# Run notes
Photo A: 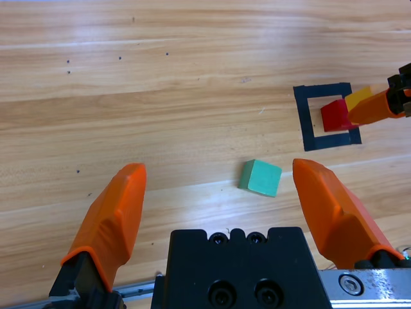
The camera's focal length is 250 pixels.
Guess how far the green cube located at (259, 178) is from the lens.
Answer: Depth: 32.6 centimetres.
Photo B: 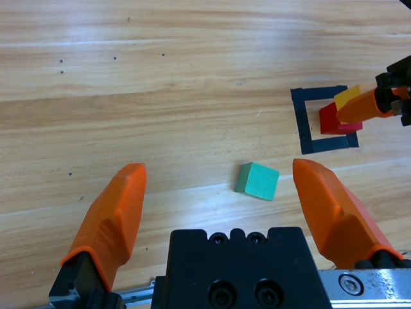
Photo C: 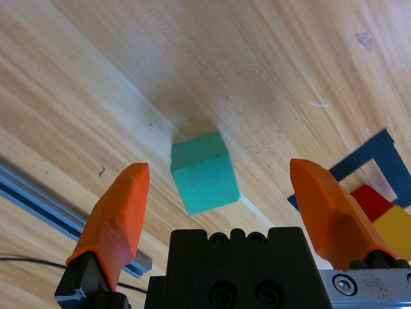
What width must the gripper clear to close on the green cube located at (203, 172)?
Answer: It's about 4.0 centimetres across.
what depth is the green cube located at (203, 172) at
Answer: Somewhere near 16.9 centimetres.
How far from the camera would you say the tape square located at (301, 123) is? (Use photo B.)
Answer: The tape square located at (301, 123) sits about 38.7 centimetres away.
